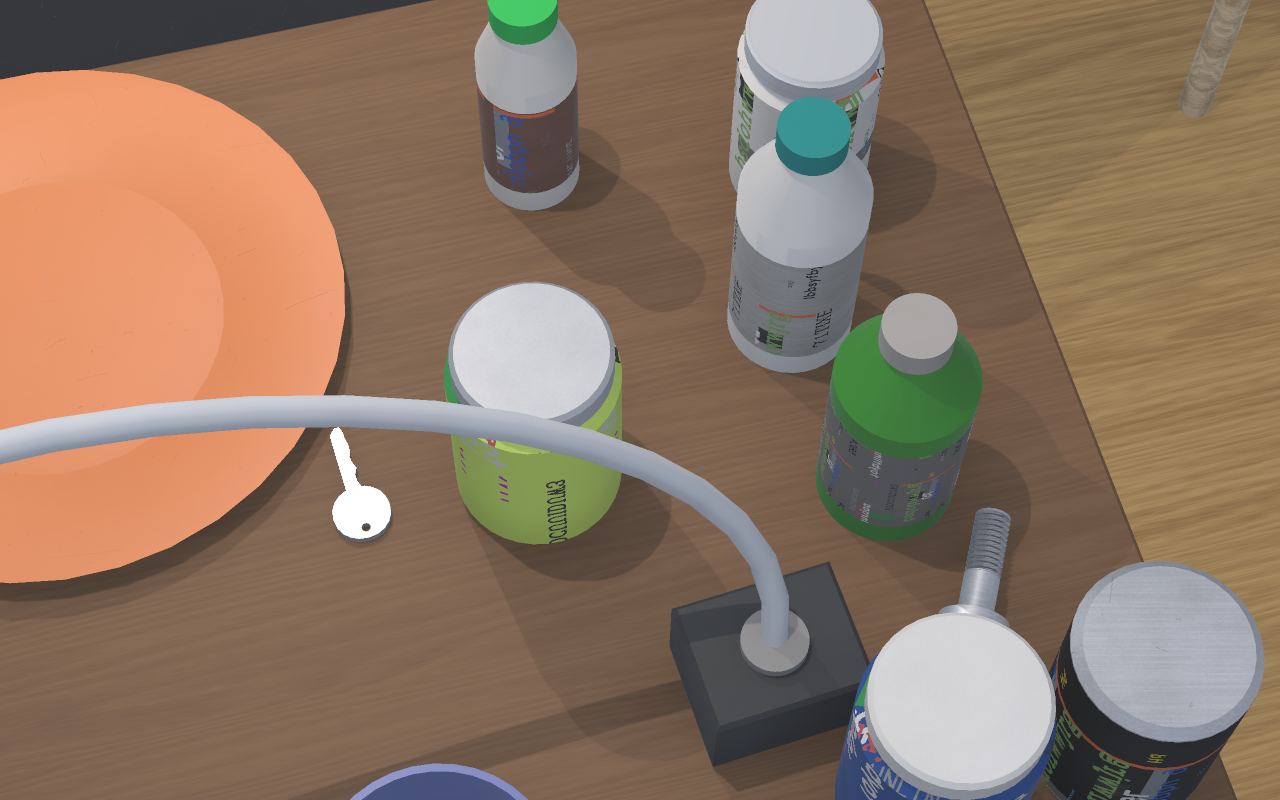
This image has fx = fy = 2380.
The jar at (541, 376) is at a depth of 951 mm.
Measured from the camera, the spot at pixel (1237, 767) is 1859 mm away.
From the viewpoint of this photo, the bottle at (799, 240) is 985 mm away.
The vector from the jar at (541, 376) to the spot at pixel (244, 131) has a length of 256 mm.
The can at (1150, 684) sits 896 mm from the camera.
In the real scene, the can at (1150, 684) and the spot at pixel (376, 1) are separated by 681 mm, point to point.
